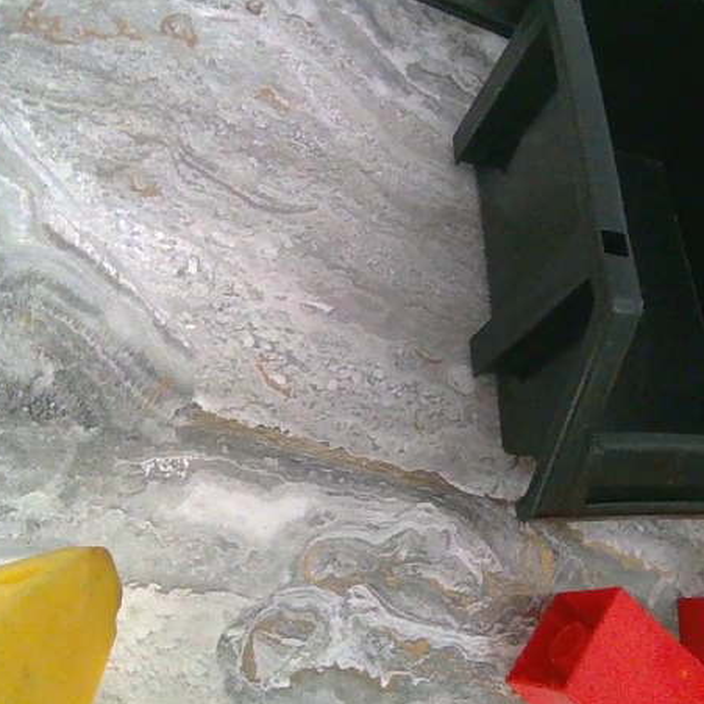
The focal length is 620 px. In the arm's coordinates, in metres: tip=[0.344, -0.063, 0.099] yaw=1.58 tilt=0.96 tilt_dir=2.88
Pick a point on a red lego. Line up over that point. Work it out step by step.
Red lego: pixel (597, 662)
Where the gripper would land: (309, 611)
Offset right in the image ~ 0.068 m
Offset up in the image ~ -0.013 m
Image right, in the arm's axes = (cos(yaw), sin(yaw)) = (cos(1.58), sin(1.58)) = (-0.009, 1.000)
Image up, in the arm's axes = (-sin(yaw), cos(yaw)) = (-1.000, -0.009)
Move = offset right * image right + offset up * image up = 0.068 * (-0.009, 1.000) + (-0.013) * (-1.000, -0.009) = (0.012, 0.068) m
New position = tip + move = (0.344, -0.063) + (0.012, 0.068) = (0.356, 0.005) m
Length of the move = sqrt(0.012**2 + 0.068**2) = 0.069 m
Lined up to begin with (within 0.02 m)? 0.069 >= 0.02, so no
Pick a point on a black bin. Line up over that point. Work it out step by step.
Black bin: pixel (690, 339)
Where the gripper would land: (309, 611)
Offset right in the image ~ 0.148 m
Offset up in the image ~ 0.105 m
Image right, in the arm's axes = (cos(yaw), sin(yaw)) = (cos(1.58), sin(1.58)) = (-0.009, 1.000)
Image up, in the arm's axes = (-sin(yaw), cos(yaw)) = (-1.000, -0.009)
Move = offset right * image right + offset up * image up = 0.148 * (-0.009, 1.000) + 0.105 * (-1.000, -0.009) = (-0.106, 0.147) m
New position = tip + move = (0.344, -0.063) + (-0.106, 0.147) = (0.238, 0.084) m
Length of the move = sqrt((-0.106)**2 + 0.147**2) = 0.181 m
Lined up to begin with (within 0.02 m)? 0.181 >= 0.02, so no
